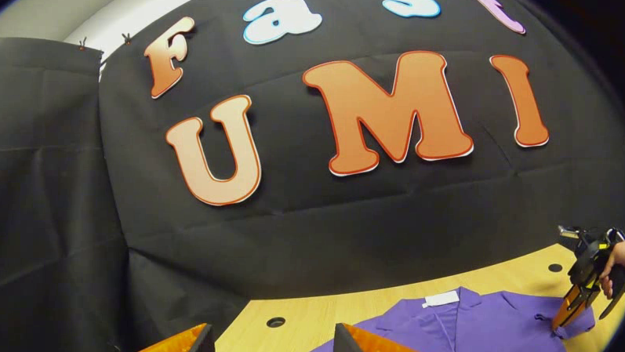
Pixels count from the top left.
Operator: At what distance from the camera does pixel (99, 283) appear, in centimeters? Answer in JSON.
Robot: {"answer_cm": 51.9}
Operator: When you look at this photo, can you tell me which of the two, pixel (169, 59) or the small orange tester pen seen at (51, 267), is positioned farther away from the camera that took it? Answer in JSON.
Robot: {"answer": null}
